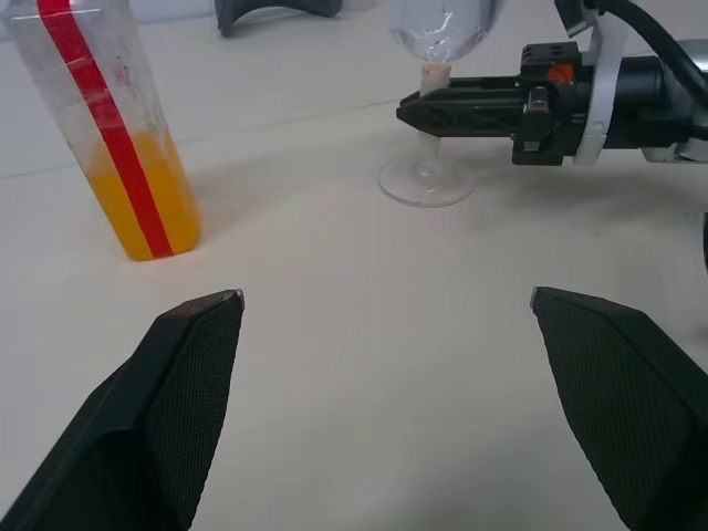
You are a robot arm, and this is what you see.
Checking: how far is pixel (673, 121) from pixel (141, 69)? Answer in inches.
10.2 inches
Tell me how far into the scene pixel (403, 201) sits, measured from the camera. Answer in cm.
29.2 centimeters
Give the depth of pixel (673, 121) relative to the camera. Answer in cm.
21.8 centimeters
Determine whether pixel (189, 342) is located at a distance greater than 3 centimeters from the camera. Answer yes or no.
yes
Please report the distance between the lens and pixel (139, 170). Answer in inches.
8.7 inches
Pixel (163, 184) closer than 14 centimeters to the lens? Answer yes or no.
no
